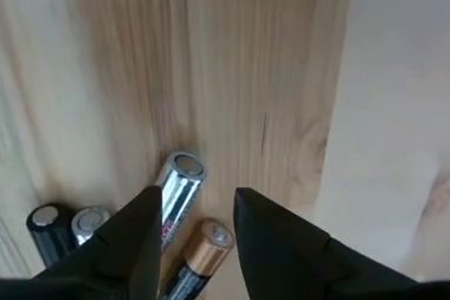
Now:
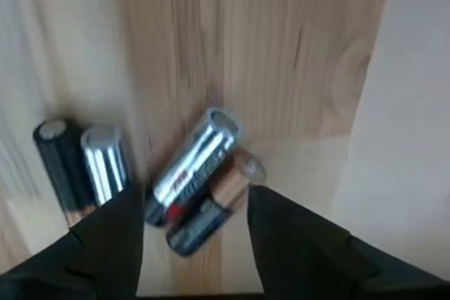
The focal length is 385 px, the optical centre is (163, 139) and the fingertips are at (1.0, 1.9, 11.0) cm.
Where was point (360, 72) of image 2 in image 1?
[320, 153]
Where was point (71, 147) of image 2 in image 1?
[63, 231]
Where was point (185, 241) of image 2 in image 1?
out of view
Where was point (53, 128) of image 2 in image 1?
[46, 216]
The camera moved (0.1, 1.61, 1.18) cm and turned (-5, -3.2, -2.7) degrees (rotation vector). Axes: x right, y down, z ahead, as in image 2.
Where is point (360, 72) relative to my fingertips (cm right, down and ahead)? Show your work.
Match in image 1: (320, 153)
Lens distortion: small
Without the rotation = (320, 153) rotated by (5, 3.2, 2.7) degrees = (346, 127)
Shift in y = 127 − 72 = 55 px
Pixels from centre = 127 − 139 = -12 px
Depth = (focal length × move down − pixels from centre × move ahead) / shift = (385 × 1.61 − (-12) × 1.18) / 55 = (619.85 − (-14.16)) / 55 = 634.01 / 55 = 11.5 cm
Right of the camera = (x − centre x) × depth / focal length = (360 − 163) × 11.5 / 385 = 5.9 cm
Down from the camera = (y − centre y) × depth / focal length = (72 − 139) × 11.5 / 385 = -2.0 cm
Offset = (right, down, depth) − fingertips = (5.9, -2.0, 11.5) − (1.0, 1.9, 11.0) = (4.9, -3.9, 0.5) cm
Is that point where the fingertips would close? no
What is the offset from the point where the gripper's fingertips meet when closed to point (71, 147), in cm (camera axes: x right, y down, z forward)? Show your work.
Match in image 1: (63, 231)
Lens distortion: small
Without the rotation = (63, 231) rotated by (5, 3.2, 2.7) degrees = (84, 191)
Shift in y = 191 − 147 = 44 px
Pixels from centre = 191 − 139 = 52 px
Depth = (focal length × move down − pixels from centre × move ahead) / shift = (385 × 1.61 − 52 × 1.18) / 44 = (619.85 − 61.36) / 44 = 558.49 / 44 = 12.7 cm
Right of the camera = (x − centre x) × depth / focal length = (71 − 163) × 12.7 / 385 = -3.0 cm
Down from the camera = (y − centre y) × depth / focal length = (147 − 139) × 12.7 / 385 = 0.3 cm
Offset = (right, down, depth) − fingertips = (-3.0, 0.3, 12.7) − (1.0, 1.9, 11.0) = (-4.0, -1.6, 1.7) cm
Is that point where the fingertips would close? no
